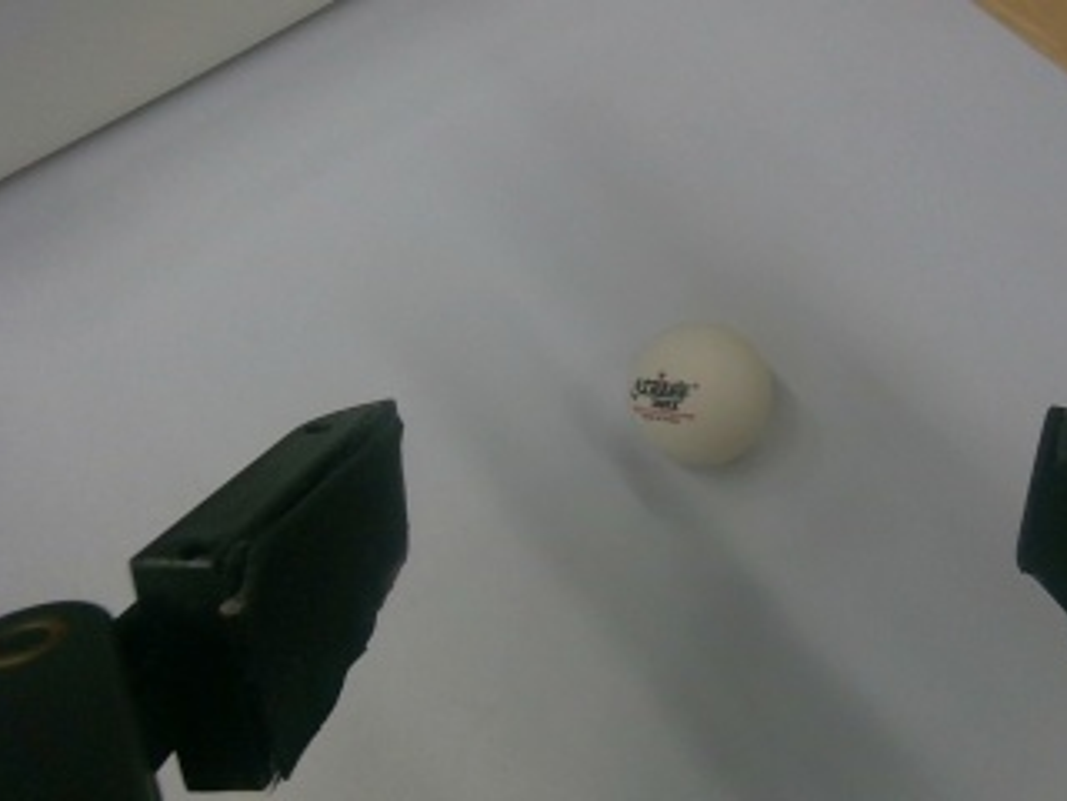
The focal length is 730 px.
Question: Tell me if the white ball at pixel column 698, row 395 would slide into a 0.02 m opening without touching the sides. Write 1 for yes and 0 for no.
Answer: 0

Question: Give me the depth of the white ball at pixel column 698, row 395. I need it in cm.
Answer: 18.4 cm

